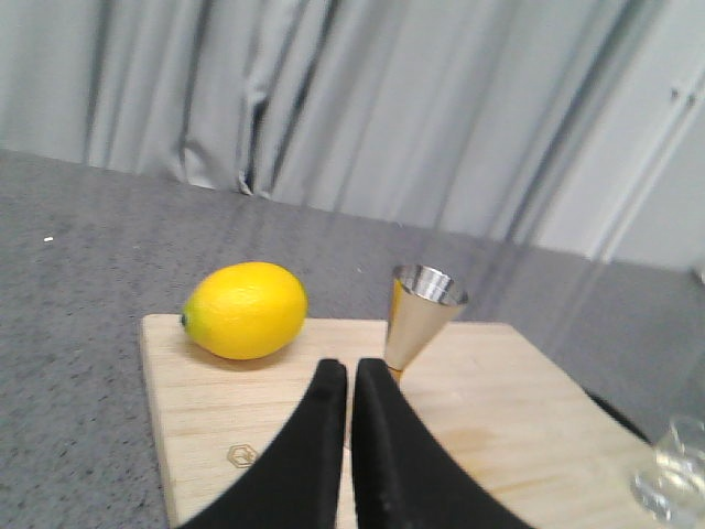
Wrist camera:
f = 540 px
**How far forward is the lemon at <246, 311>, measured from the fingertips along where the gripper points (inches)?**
8

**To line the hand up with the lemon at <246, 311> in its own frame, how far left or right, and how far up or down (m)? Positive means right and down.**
-0.07, 0.09

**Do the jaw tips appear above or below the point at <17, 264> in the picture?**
below

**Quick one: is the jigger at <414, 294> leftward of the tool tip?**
no

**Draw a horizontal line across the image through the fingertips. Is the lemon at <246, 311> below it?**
no

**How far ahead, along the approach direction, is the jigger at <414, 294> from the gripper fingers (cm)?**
17

